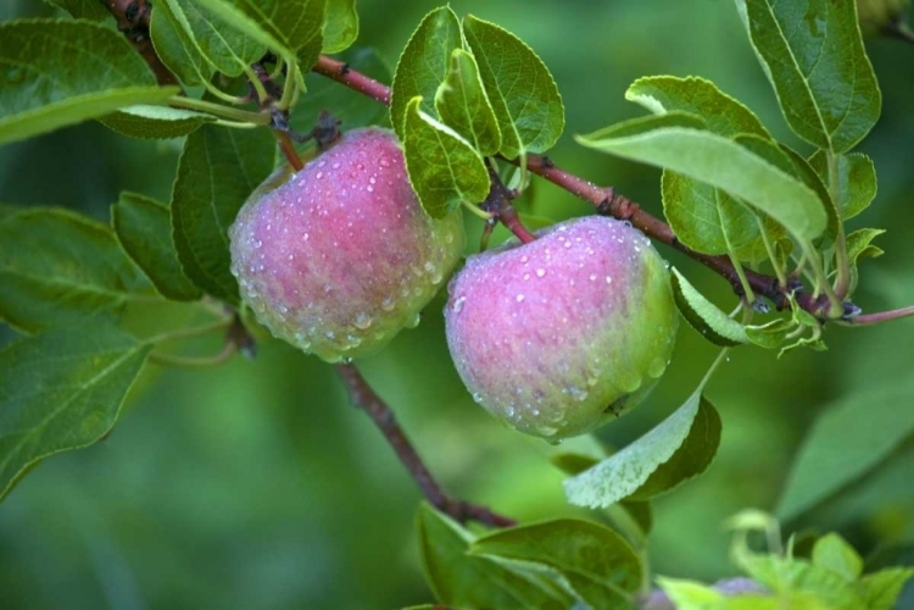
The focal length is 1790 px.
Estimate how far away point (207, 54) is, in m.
0.533
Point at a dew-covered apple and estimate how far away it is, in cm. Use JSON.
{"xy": [562, 326], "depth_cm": 51.6}
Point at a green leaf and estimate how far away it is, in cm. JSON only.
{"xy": [717, 168], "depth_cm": 47.1}
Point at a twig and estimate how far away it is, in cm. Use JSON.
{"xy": [608, 205], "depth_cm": 54.5}
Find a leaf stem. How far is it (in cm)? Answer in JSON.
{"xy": [840, 237], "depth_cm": 52.3}
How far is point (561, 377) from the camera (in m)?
0.519
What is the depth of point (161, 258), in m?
0.662
